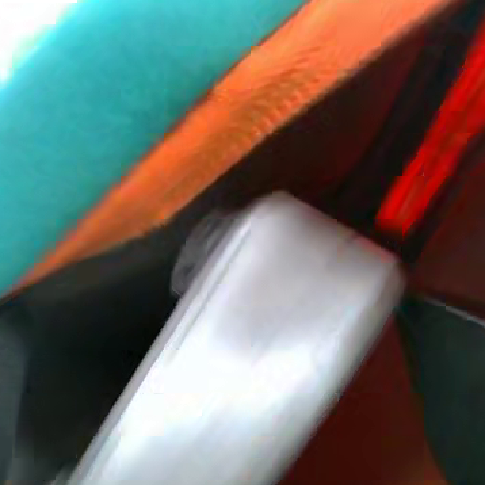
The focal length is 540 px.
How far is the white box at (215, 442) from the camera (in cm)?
8.8
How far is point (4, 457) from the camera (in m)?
0.084
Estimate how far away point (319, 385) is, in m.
0.085
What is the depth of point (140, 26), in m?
0.067
